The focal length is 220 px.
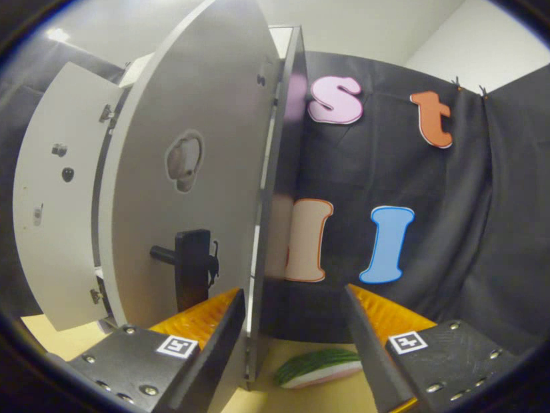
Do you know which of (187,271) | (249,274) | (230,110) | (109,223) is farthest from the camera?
(249,274)

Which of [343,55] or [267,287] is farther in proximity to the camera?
[343,55]

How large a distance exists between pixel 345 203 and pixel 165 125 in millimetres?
619

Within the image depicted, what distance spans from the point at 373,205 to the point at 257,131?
514 millimetres

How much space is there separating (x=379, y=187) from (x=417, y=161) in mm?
191

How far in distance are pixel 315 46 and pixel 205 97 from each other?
214.5 centimetres

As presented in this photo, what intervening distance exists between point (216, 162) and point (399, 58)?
7.581 feet

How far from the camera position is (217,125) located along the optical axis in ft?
0.571

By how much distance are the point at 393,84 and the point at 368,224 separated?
62.3 centimetres

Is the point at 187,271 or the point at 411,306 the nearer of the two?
the point at 187,271

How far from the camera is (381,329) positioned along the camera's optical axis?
0.076 m

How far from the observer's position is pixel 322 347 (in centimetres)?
68.3

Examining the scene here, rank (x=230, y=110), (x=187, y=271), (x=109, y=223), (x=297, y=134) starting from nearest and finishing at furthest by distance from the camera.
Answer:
(x=109, y=223)
(x=187, y=271)
(x=230, y=110)
(x=297, y=134)

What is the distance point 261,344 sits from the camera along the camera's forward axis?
14.69 inches

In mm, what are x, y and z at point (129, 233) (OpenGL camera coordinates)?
(-78, -17, -94)

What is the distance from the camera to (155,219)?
0.385ft

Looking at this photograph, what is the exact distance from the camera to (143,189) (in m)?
0.103

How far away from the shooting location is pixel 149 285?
0.356 feet

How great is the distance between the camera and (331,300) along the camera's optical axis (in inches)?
26.84

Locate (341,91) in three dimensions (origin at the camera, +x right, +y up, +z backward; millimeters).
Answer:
(232, 469, -633)

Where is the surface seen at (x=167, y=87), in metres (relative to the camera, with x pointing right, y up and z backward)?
(-0.068, 0.082, -0.099)

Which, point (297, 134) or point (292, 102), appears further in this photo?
point (297, 134)

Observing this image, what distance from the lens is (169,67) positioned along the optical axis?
92 mm
